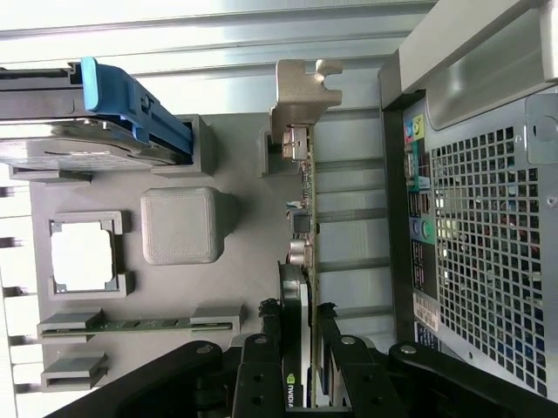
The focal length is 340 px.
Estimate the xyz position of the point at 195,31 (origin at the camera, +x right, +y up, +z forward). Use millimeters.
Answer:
(-64, 142, 266)

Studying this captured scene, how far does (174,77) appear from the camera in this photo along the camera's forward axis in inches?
10.56

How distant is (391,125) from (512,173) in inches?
4.62

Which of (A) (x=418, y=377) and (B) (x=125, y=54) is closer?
(A) (x=418, y=377)

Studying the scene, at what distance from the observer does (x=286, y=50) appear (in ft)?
0.88

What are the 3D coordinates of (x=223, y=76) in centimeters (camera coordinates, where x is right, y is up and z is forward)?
(-4.3, 10.8, 26.8)

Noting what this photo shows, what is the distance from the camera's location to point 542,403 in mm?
74

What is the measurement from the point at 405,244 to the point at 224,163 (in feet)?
0.49

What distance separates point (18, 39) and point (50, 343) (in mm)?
234

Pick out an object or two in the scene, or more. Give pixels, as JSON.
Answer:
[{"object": "gpu", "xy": [305, 252]}]

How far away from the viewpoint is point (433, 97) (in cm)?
20.8

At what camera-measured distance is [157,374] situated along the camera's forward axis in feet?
0.28

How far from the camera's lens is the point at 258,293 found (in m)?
0.27

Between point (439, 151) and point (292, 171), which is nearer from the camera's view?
point (439, 151)

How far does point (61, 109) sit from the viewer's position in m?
0.11

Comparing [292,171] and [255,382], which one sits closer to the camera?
[255,382]

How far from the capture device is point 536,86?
12.3 cm

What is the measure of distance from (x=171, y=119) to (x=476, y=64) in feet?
0.51
